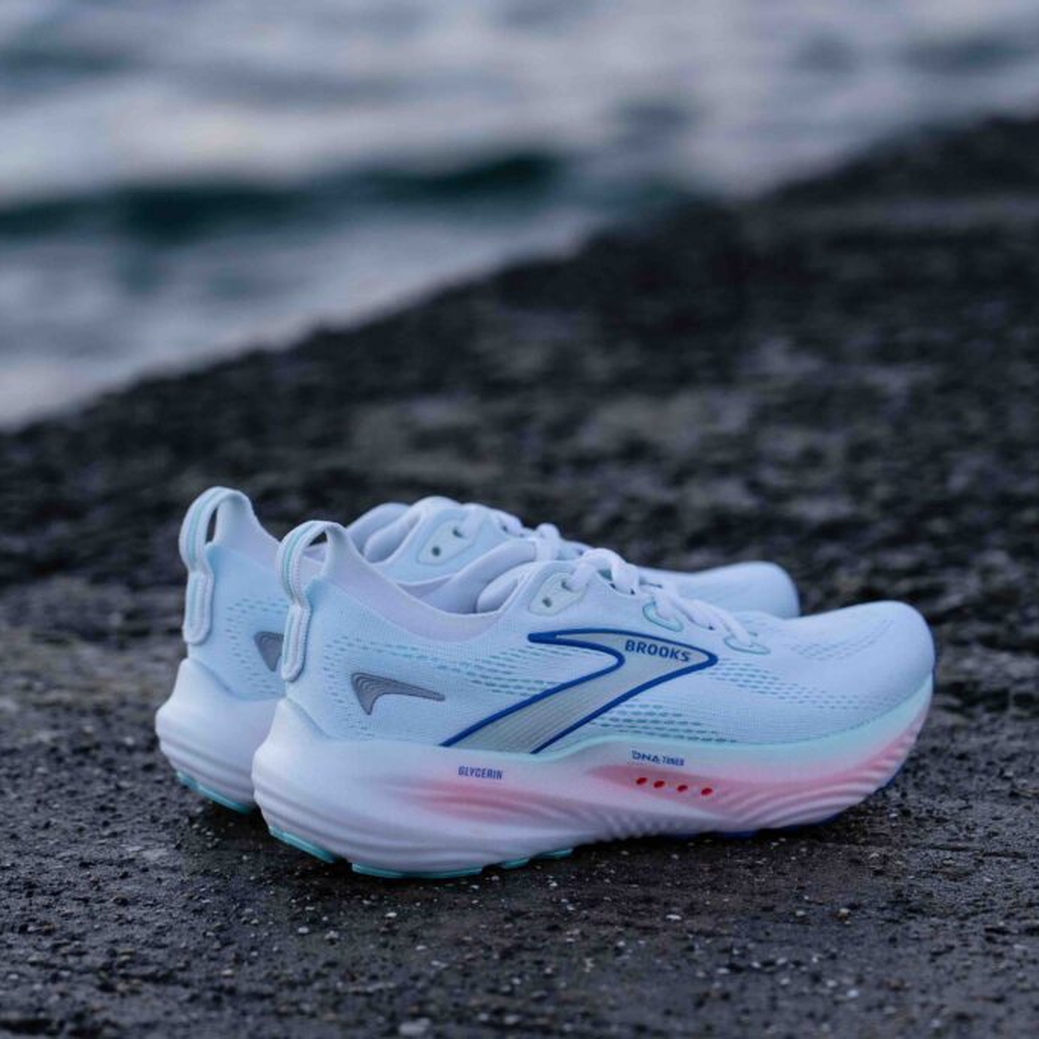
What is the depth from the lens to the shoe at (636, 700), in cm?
171.9
